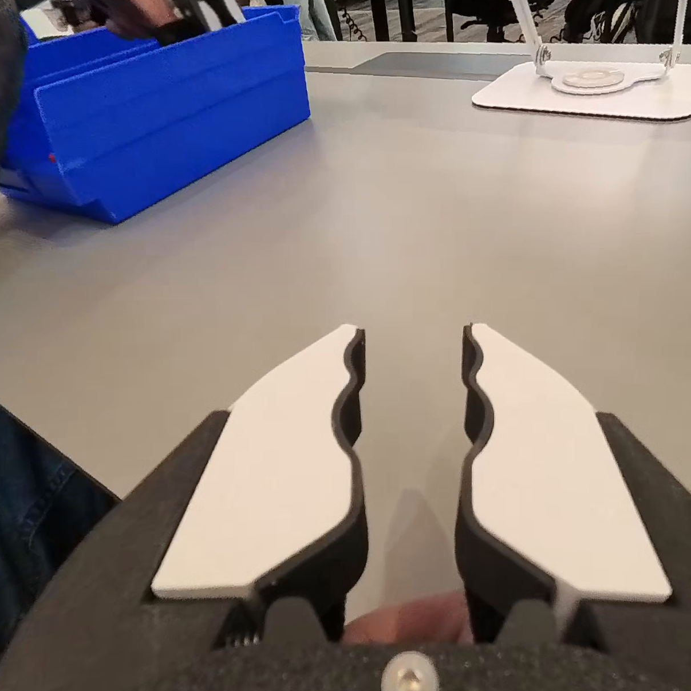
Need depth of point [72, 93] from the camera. 36.3 cm
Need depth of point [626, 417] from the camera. 17.8 cm
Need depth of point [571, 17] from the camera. 206.6 cm
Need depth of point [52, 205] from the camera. 46.3 cm
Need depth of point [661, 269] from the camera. 24.1 cm
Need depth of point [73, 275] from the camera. 37.1 cm
